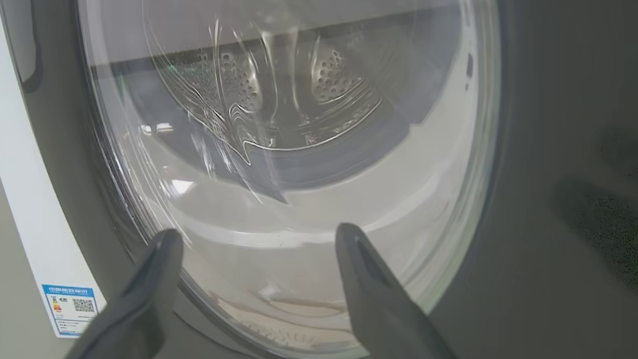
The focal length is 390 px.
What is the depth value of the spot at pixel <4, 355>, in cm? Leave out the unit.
49.0
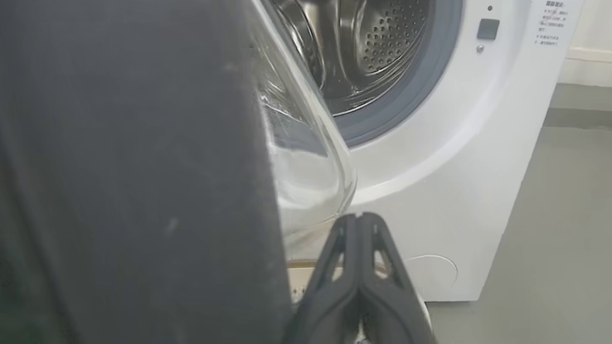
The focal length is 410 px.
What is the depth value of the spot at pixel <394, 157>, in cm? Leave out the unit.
51.0
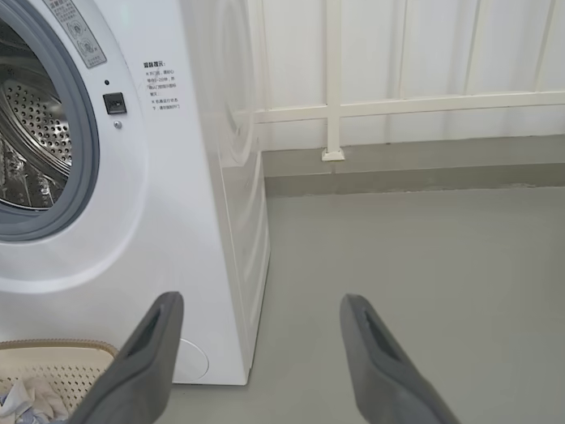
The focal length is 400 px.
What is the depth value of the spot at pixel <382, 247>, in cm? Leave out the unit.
94.3
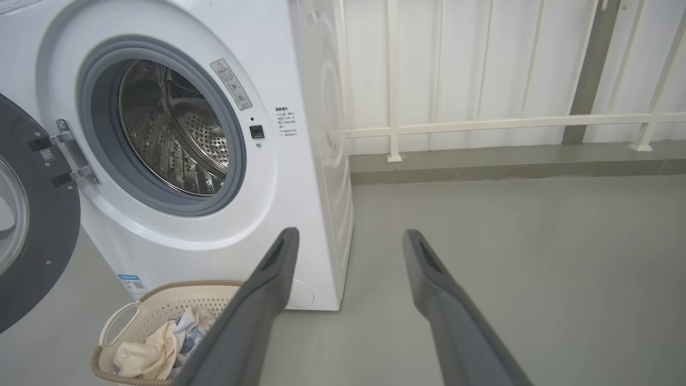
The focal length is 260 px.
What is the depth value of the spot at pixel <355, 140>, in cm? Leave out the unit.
128.0
